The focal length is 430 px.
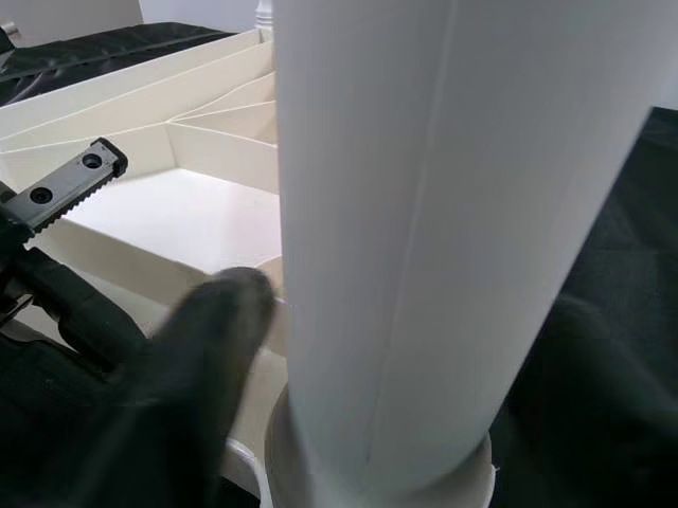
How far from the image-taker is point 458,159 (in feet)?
0.174

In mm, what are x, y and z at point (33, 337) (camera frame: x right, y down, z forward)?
(-93, 27, 130)

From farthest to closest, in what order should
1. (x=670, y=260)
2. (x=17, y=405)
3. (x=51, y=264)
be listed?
(x=670, y=260), (x=51, y=264), (x=17, y=405)

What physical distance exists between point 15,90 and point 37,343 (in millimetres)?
531

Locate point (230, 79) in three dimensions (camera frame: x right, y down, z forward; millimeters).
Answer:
(-112, -178, 445)

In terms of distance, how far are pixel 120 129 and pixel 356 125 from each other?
13.96 inches

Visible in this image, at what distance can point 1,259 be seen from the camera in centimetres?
13.2

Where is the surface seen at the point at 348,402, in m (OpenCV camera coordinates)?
(0.002, 0.023, 0.064)

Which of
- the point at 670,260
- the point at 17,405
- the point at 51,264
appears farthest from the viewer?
the point at 670,260

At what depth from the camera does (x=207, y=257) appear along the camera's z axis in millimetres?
244

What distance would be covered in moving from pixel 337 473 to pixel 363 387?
21mm

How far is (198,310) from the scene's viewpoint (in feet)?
0.233

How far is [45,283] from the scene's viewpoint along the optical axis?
13.6cm

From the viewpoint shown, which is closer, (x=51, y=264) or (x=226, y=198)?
(x=51, y=264)

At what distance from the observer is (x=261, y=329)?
73mm

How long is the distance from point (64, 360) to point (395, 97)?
0.401ft

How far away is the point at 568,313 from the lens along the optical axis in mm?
68

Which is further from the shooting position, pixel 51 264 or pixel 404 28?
pixel 51 264

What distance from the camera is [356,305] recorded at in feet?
0.186

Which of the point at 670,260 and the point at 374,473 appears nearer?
the point at 374,473

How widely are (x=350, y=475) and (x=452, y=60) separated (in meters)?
0.064

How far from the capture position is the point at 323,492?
7.4 cm
